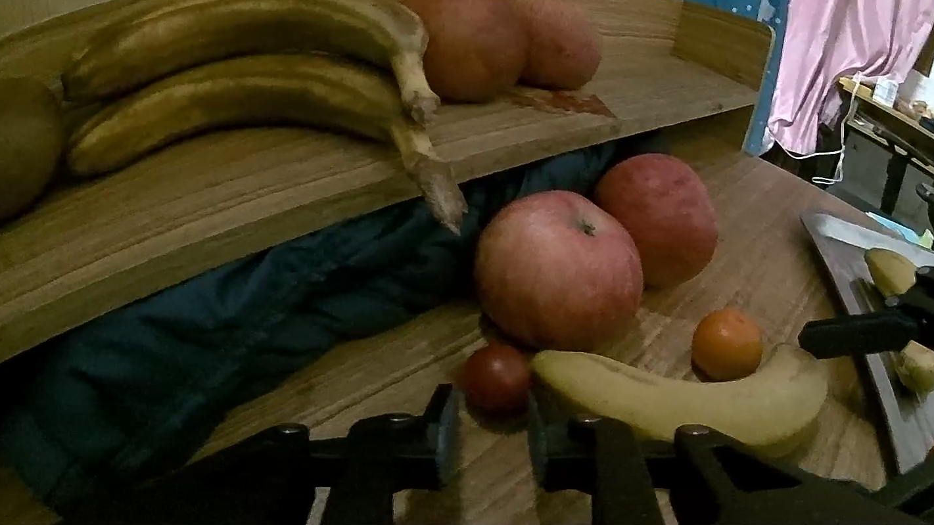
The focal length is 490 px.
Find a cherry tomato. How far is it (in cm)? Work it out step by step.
Location: (496, 373)
Opposite edges: (494, 413), (497, 343)
Apparent size = sqrt((497 - 494)^2 + (413 - 343)^2) = 70 px
Physical size ≈ 2.4 cm
Distance from the camera = focal length * physical size / apparent size = 490 * 2.4 / 70 = 16.8 cm
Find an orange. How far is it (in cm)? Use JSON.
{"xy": [726, 341], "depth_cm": 18.2}
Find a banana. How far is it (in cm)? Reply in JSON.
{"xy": [321, 91], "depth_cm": 17.0}
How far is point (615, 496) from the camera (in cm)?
7.1
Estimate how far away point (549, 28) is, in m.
0.242
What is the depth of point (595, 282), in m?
0.172
